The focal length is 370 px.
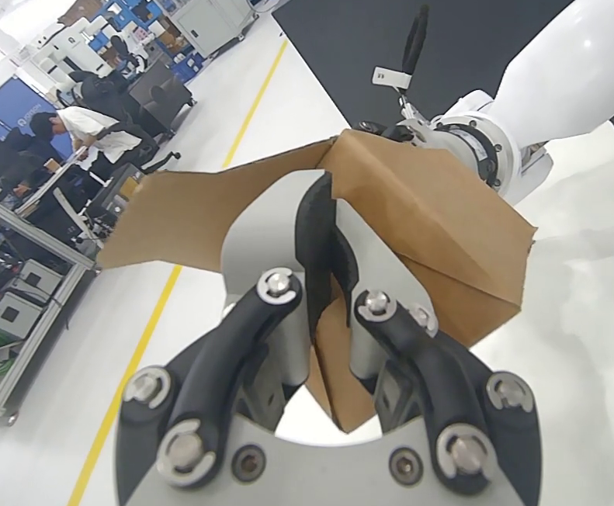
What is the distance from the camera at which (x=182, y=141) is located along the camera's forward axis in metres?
3.892

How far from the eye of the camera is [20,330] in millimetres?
2570

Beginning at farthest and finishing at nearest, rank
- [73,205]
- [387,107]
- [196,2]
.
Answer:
[196,2] → [73,205] → [387,107]

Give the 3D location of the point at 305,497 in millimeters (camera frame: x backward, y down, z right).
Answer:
(-59, 36, 0)

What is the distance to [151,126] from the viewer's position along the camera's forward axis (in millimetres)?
3974

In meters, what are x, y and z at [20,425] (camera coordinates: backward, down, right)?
(-2.373, 1.052, -1.744)

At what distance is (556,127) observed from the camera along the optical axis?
27.4 cm

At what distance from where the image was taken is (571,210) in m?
0.400

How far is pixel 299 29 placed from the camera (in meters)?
0.947

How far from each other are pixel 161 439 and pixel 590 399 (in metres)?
0.374

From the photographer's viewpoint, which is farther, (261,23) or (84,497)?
(261,23)

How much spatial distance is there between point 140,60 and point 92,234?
2.781 meters

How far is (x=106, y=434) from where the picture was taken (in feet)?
5.969

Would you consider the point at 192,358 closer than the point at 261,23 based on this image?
Yes

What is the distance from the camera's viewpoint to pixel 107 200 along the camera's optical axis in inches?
108.82

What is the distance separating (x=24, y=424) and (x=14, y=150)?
6.002 feet

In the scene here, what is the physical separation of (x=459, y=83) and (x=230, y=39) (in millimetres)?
5424

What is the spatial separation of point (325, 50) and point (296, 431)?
3.056 feet

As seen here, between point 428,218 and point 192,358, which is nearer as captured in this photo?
point 192,358

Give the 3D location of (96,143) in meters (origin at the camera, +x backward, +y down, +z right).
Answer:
(-3.020, -0.893, -1.740)

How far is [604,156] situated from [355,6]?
72.5 cm

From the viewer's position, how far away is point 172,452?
62 millimetres

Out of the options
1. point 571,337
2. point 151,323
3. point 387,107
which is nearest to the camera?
point 571,337
